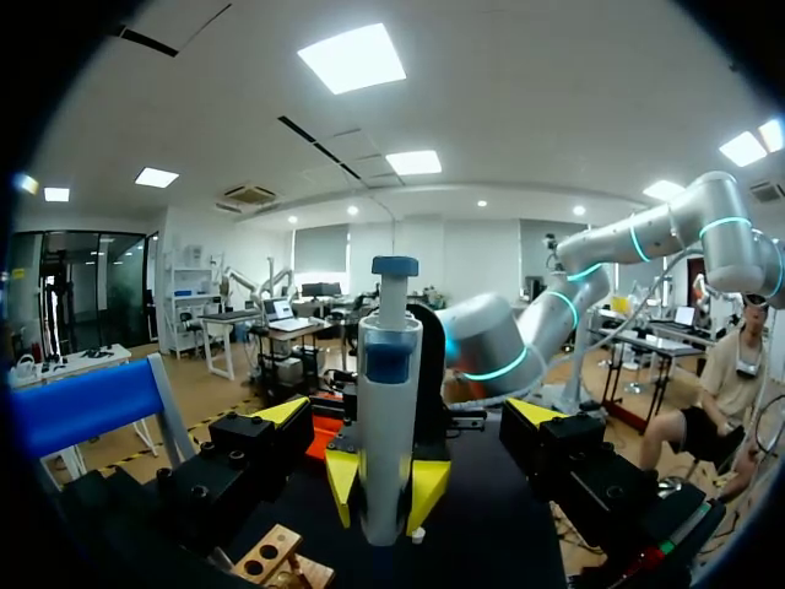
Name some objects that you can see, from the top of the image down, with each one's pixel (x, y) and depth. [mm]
- computer monitor: [334, 288]; 5743 mm
- computer monitor: [308, 290]; 5813 mm
- computer monitor: [275, 309]; 2163 mm
- laptop: [280, 315]; 2190 mm
- black desk: [232, 317]; 2694 mm
- white desk: [225, 322]; 2453 mm

